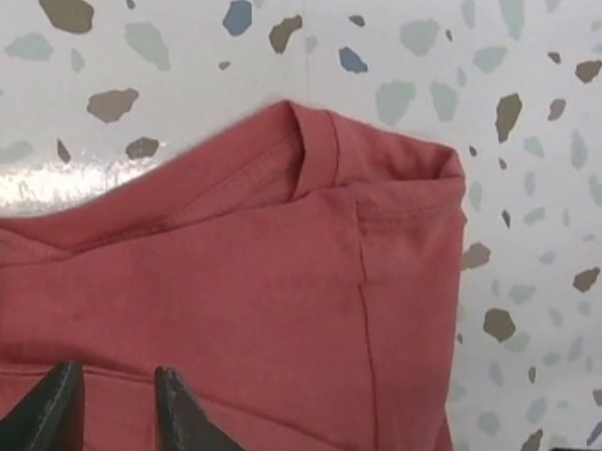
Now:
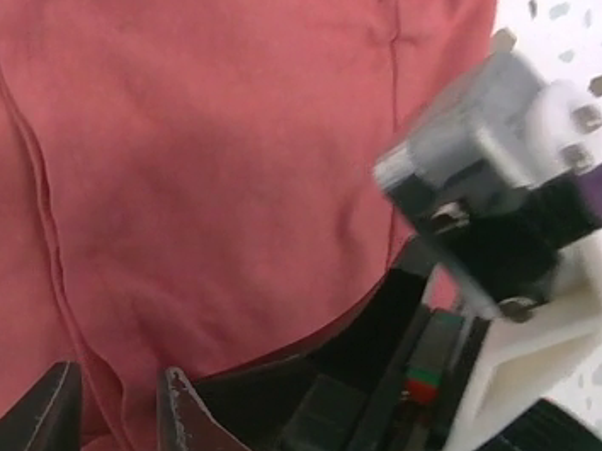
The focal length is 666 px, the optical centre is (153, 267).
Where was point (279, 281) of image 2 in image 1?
out of view
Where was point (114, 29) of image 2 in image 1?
[72, 319]
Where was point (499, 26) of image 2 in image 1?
[469, 246]
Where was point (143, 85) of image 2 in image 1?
[103, 367]
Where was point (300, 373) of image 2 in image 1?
moved
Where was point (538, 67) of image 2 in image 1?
[516, 273]
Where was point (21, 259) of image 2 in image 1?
out of view
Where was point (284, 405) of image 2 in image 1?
out of view
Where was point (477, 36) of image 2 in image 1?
[444, 269]
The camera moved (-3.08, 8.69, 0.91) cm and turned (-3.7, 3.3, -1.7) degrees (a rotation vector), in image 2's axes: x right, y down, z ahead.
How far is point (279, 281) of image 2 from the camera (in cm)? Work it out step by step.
Match in image 1: out of view, so can't triangulate
Depth by eye ≈ 27.6 cm
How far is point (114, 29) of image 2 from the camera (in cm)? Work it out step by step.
Match in image 1: (72, 319)
Lens distortion: small
Without the rotation = (72, 319) rotated by (3.7, -3.3, 1.7) degrees = (32, 273)
Shift in y = 273 - 29 = 244 px
Pixels from centre = 273 - 267 = 6 px
Depth = (focal length * move down - pixels from centre * move ahead) / shift = (666 * 8.69 - 6 * 0.91) / 244 = (5787.54 - 5.46) / 244 = 5782.08 / 244 = 23.7 cm
